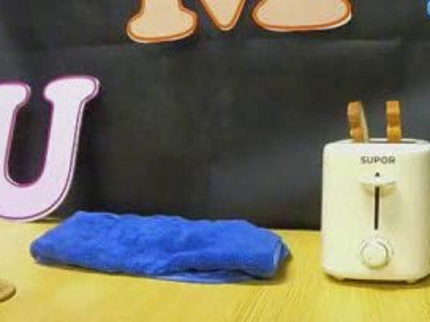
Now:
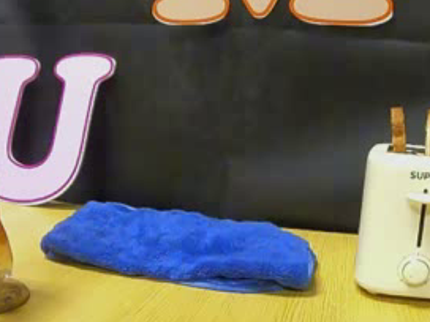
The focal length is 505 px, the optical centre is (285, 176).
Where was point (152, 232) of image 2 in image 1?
[132, 234]
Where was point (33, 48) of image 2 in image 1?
[24, 74]
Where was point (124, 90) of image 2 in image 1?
[107, 108]
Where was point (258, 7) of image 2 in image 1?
[224, 19]
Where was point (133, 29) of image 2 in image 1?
[112, 50]
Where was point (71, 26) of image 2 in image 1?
[57, 51]
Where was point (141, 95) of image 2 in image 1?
[124, 111]
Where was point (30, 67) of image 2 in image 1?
[21, 92]
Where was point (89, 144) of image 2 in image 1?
[78, 161]
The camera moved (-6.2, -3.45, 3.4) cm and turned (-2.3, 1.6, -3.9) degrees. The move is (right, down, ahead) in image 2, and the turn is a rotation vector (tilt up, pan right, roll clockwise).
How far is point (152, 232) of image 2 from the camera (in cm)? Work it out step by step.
In image 1: (132, 234)
Lens distortion: too large to triangulate
Depth by eye ≈ 63.9 cm
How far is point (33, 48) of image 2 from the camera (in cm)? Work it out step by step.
In image 1: (24, 74)
Lens distortion: too large to triangulate
Depth by eye ≈ 86.9 cm
